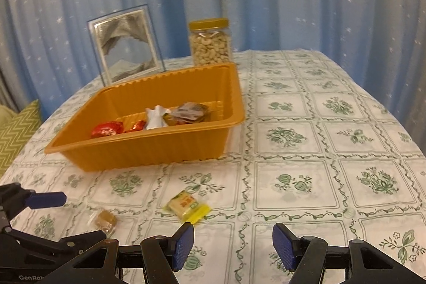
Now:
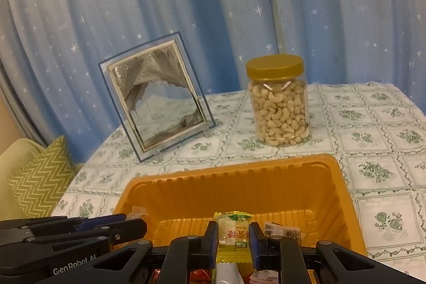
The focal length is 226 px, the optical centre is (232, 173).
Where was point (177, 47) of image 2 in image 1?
[145, 14]
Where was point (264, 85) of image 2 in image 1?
[199, 34]
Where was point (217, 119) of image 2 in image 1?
[168, 69]
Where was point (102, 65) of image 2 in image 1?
[89, 22]
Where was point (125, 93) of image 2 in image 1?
[102, 43]
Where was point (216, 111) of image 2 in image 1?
[169, 66]
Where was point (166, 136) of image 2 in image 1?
[127, 75]
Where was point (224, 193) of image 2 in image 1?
[162, 90]
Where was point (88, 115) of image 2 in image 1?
[61, 83]
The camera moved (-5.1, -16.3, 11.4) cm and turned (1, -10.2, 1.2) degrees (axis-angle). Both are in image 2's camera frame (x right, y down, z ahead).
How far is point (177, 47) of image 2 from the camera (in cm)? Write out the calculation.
Same point in image 1: (145, 14)
Lens distortion: too large to triangulate
Depth ≈ 38.3 cm
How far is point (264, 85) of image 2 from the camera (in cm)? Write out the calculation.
Same point in image 1: (199, 34)
Lens distortion: too large to triangulate
Depth ≈ 32.0 cm
